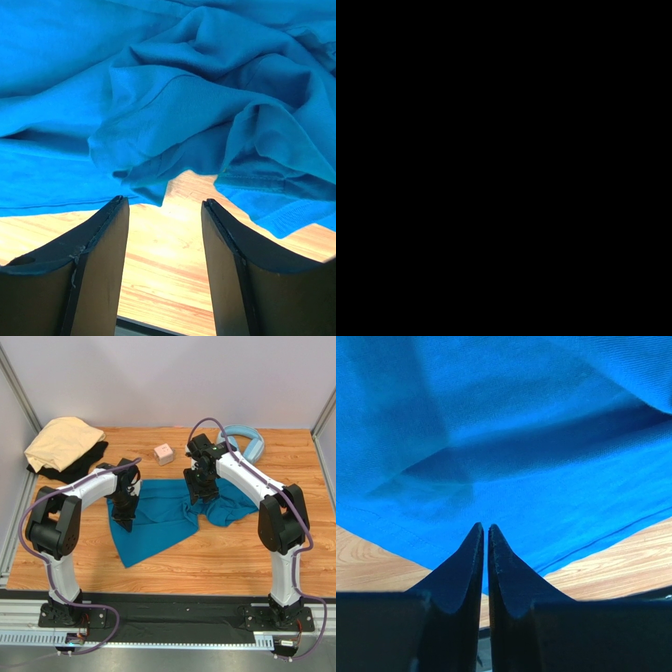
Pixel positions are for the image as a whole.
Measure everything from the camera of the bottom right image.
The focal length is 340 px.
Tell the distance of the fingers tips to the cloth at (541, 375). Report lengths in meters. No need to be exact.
0.07
